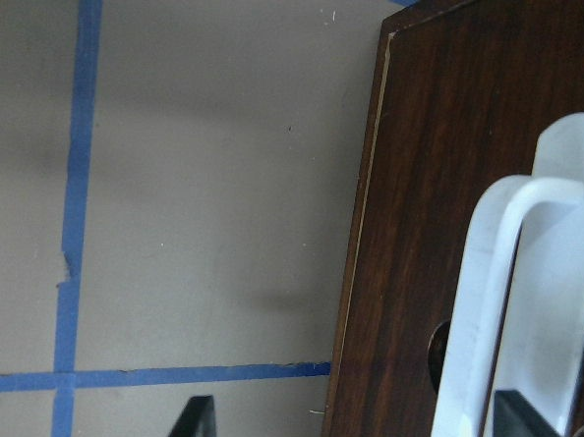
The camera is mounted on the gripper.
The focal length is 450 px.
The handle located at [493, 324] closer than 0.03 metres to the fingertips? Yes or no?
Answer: No
